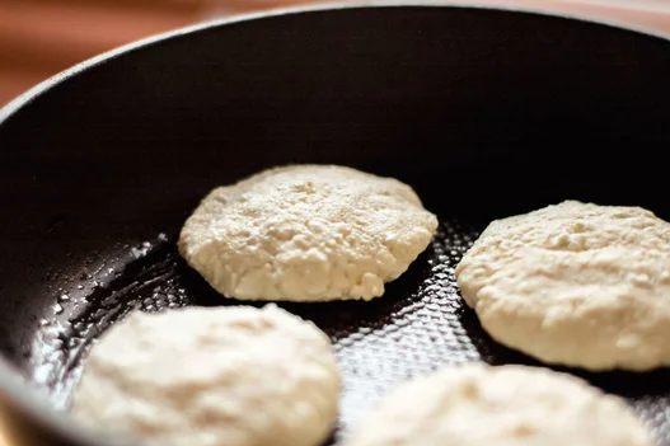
Find the depth of the raw pancake dough at (495, 437). In centimetres, please.
~36.0cm
